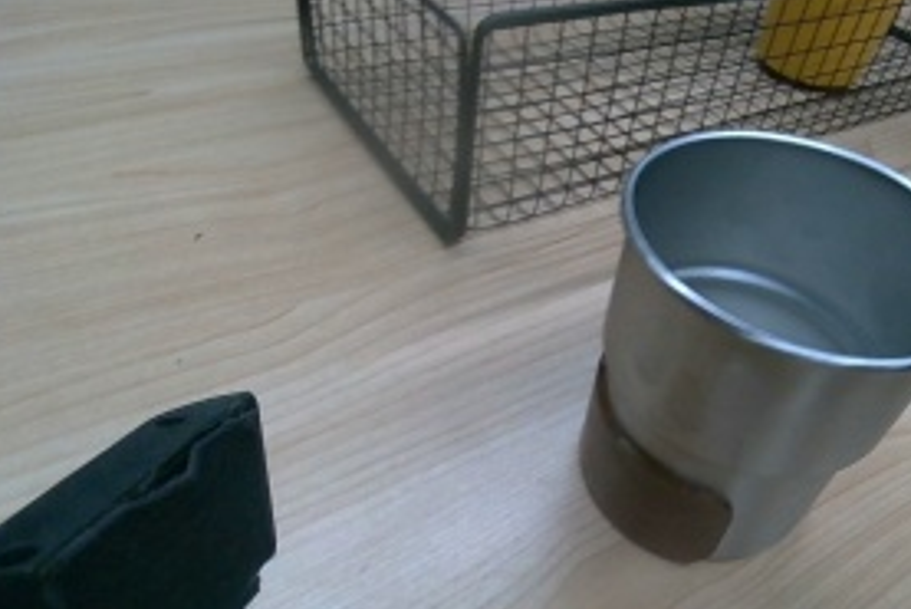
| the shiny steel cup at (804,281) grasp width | 7.2 centimetres |
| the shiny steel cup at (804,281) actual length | 10.7 centimetres |
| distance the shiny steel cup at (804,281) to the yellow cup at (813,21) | 20.7 centimetres |
